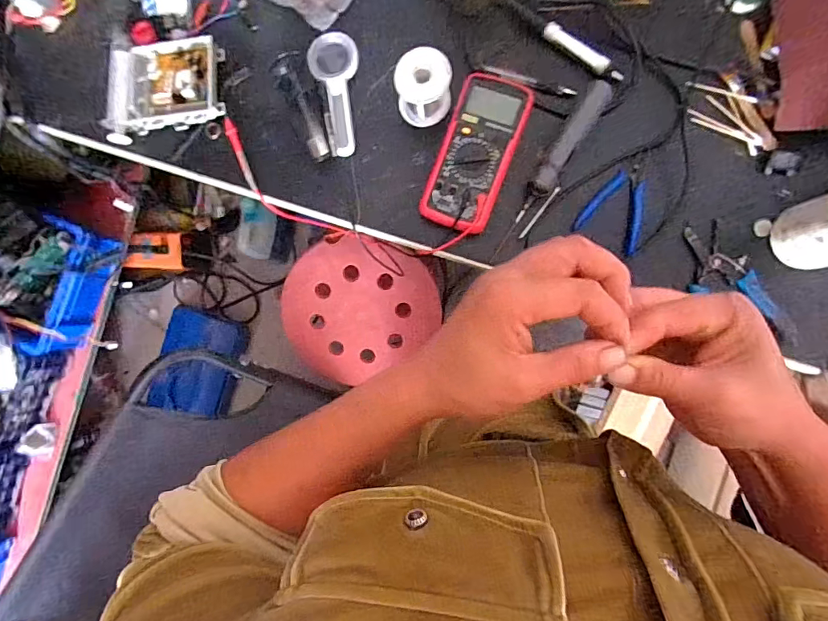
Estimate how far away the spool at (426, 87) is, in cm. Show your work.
Opposite edges: (422, 45), (422, 128)
True size parallel to the image plane ≈ 10.8 cm
Apparent size = 128 - 45 = 83 px
Focal length ≈ 450 px
Distance from the camera = focal length * true size / apparent size = 450 * 10.8 / 83 = 58.6 cm
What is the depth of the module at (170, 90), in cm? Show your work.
Opposite edges: (101, 122), (221, 103)
True size parallel to the image plane ≈ 17.4 cm
Apparent size = sqrt((221 - 101)^2 + (122 - 103)^2) = 121 px
Distance from the camera = focal length * true size / apparent size = 450 * 17.4 / 121 = 64.7 cm
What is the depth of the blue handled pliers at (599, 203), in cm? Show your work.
Opposite edges: (636, 167), (627, 258)
True size parallel to the image plane ≈ 11.9 cm
Apparent size = sqrt((636 - 627)^2 + (258 - 167)^2) = 91 px
Distance from the camera = focal length * true size / apparent size = 450 * 11.9 / 91 = 58.8 cm
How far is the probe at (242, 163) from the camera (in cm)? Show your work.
Opposite edges: (225, 116), (261, 200)
True size parallel to the image plane ≈ 13.1 cm
Apparent size = sqrt((261 - 225)^2 + (200 - 116)^2) = 91 px
Distance from the camera = focal length * true size / apparent size = 450 * 13.1 / 91 = 64.8 cm
